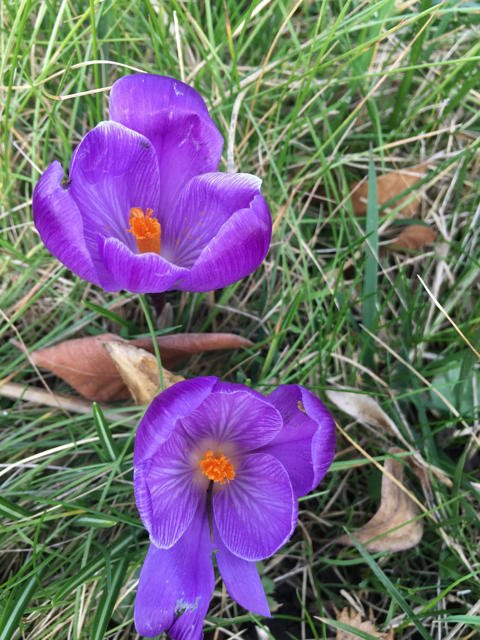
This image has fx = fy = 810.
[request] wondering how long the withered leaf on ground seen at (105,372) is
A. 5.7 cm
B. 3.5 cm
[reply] A
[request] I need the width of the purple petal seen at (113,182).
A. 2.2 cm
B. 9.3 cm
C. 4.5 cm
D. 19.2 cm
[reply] A
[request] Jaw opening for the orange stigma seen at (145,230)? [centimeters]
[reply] 0.8 cm
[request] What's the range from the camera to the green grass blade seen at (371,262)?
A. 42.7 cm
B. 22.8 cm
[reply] B
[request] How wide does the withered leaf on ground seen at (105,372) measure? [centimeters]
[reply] 1.7 cm
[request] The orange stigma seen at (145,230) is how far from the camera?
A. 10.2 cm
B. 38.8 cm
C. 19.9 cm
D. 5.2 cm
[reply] C
